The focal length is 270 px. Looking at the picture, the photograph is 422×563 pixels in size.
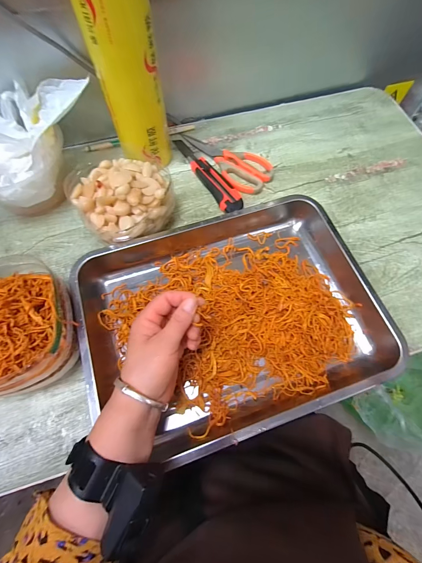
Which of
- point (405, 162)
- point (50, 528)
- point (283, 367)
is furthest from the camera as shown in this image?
point (405, 162)

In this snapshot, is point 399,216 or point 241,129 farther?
point 241,129

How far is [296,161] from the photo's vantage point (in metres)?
0.529

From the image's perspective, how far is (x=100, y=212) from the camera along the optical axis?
0.395 meters

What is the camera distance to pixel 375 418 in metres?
0.646

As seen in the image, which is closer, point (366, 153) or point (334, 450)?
point (334, 450)

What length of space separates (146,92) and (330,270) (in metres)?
0.376

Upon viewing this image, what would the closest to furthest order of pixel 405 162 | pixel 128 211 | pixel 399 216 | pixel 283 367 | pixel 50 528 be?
1. pixel 50 528
2. pixel 283 367
3. pixel 128 211
4. pixel 399 216
5. pixel 405 162

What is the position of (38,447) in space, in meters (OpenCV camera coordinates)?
(-0.213, 0.204, 0.334)

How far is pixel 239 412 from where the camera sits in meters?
0.348

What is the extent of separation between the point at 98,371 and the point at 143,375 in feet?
0.351

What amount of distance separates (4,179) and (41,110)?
115mm

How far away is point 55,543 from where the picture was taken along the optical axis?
0.222 m

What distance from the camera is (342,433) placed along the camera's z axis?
38.1 centimetres

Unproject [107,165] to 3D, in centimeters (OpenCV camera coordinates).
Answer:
(-16.7, -18.7, 43.7)

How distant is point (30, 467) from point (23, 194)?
0.366 meters

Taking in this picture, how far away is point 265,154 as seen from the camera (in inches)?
21.00

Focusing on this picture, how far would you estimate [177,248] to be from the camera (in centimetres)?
44.1

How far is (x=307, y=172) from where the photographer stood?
0.515 metres

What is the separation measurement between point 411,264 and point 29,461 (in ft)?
2.003

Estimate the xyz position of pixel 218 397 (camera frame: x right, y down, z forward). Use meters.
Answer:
(0.010, 0.150, 0.351)

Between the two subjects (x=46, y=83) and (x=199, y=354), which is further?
(x=46, y=83)

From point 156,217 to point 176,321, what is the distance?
194mm
